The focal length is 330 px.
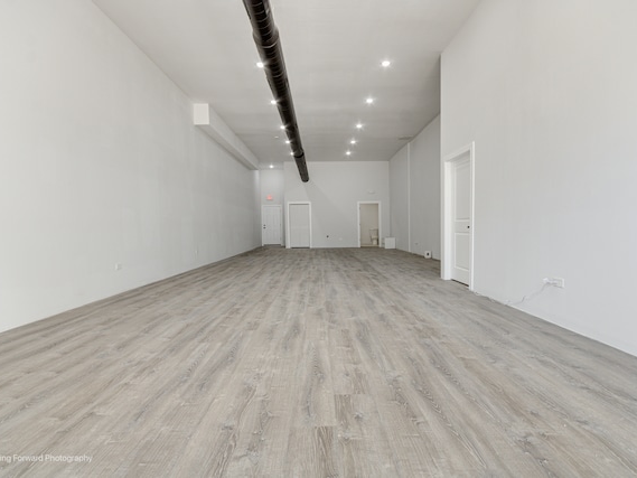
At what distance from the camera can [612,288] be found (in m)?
2.51

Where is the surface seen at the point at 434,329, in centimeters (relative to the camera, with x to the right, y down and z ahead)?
(107, 83, 299)

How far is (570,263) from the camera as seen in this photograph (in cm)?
291

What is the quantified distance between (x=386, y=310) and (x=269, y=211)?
1450cm

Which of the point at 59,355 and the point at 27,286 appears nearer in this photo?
the point at 59,355

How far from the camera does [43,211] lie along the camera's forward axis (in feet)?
11.8

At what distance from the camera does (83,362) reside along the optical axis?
2379 mm

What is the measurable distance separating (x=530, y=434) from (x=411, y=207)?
1064 cm

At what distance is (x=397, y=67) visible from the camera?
6198 mm

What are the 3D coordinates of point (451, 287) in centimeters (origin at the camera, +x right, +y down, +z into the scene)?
(205, 74, 502)

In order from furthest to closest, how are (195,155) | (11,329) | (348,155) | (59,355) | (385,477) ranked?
(348,155)
(195,155)
(11,329)
(59,355)
(385,477)

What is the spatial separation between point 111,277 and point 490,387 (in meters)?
4.87

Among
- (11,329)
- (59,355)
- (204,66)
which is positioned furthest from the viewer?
(204,66)

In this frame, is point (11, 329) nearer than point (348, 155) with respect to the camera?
Yes

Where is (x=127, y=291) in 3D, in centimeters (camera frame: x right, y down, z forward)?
(-290, 80, 505)

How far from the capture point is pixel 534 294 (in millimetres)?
3384

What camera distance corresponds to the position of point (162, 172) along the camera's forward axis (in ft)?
20.8

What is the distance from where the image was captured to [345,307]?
3.88 metres

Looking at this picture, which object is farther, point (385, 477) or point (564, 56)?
point (564, 56)

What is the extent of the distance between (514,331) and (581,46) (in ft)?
8.28

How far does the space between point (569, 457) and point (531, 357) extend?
3.76ft

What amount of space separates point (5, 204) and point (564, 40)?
212 inches

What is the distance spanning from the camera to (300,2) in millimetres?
4365
